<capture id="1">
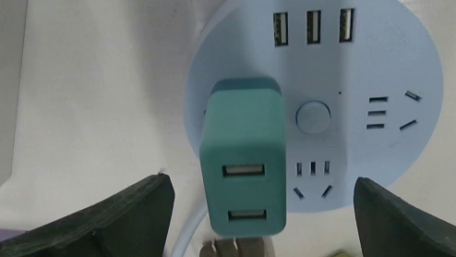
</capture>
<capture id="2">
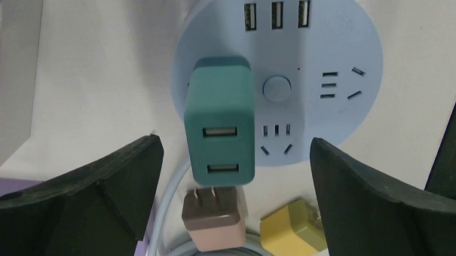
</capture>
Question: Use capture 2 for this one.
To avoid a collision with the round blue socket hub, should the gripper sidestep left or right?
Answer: left

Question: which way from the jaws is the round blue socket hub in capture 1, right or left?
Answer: right

